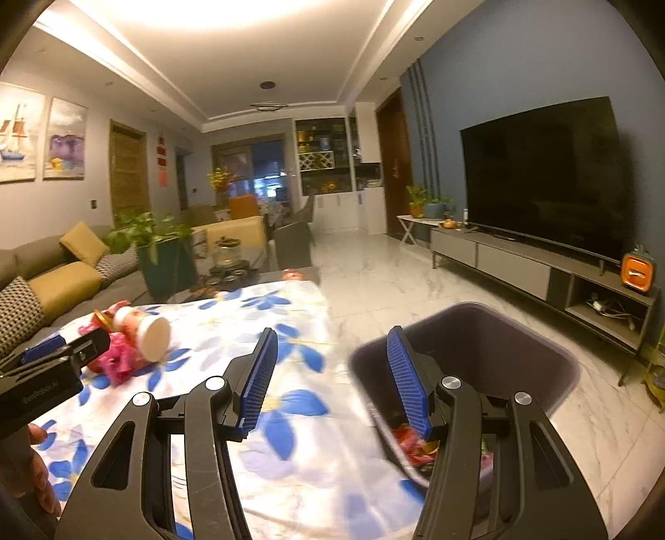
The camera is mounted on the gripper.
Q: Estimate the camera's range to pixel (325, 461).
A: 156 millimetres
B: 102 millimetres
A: A
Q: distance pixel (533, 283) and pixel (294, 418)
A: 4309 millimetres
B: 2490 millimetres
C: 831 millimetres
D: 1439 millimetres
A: D
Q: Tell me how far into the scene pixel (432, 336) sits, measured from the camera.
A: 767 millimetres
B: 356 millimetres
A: B
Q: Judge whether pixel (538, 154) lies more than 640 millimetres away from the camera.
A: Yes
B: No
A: A
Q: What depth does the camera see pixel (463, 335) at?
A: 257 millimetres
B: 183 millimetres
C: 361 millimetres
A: C
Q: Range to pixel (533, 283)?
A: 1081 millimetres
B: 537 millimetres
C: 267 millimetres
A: A
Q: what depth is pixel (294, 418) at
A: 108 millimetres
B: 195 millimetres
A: B
